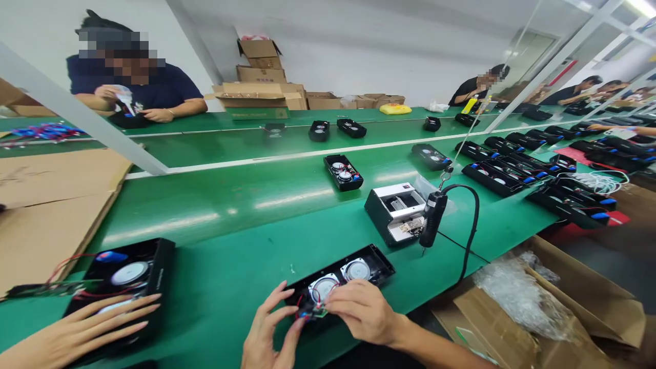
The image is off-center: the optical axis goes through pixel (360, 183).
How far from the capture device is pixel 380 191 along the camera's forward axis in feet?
1.45

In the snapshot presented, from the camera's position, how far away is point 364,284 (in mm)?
305

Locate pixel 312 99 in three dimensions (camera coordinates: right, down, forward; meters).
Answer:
(-0.763, -1.781, 2.560)

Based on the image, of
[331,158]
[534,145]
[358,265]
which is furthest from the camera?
[534,145]

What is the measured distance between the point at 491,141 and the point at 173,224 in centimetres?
164.4

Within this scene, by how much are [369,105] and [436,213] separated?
3.05m

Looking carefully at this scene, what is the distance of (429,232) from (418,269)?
0.502 ft

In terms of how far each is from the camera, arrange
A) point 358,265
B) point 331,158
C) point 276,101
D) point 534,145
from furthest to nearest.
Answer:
point 534,145, point 276,101, point 331,158, point 358,265

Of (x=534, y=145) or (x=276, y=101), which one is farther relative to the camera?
(x=534, y=145)

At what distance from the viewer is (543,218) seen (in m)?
0.63

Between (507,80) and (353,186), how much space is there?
18.943 ft

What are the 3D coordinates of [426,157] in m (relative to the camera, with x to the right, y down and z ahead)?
(0.342, -0.186, 0.836)

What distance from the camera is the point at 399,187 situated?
46.5 cm

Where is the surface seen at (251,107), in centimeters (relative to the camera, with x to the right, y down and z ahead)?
(-67.4, -63.1, 99.4)

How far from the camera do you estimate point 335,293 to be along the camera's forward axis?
27.8cm

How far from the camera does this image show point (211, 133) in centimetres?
89.6

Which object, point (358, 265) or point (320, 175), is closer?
point (358, 265)

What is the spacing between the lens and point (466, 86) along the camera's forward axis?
1.88 m

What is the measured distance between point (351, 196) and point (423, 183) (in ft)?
0.92

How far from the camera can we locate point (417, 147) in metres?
0.89

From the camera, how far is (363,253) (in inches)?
16.98

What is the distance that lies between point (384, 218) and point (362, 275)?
6.86 inches

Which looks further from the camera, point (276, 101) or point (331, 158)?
point (276, 101)
